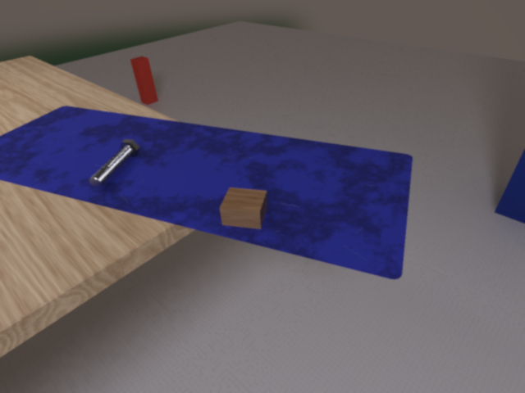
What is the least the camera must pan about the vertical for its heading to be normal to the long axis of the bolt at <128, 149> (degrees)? 78°.
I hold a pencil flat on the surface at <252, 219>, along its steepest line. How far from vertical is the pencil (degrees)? 0°.
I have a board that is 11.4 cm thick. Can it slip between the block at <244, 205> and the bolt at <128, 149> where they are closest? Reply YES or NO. YES.
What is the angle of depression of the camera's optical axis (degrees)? 37°.
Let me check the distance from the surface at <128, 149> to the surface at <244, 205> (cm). 23.8 cm.
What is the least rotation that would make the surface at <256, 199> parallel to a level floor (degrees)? 0°.
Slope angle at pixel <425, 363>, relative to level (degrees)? 0°.
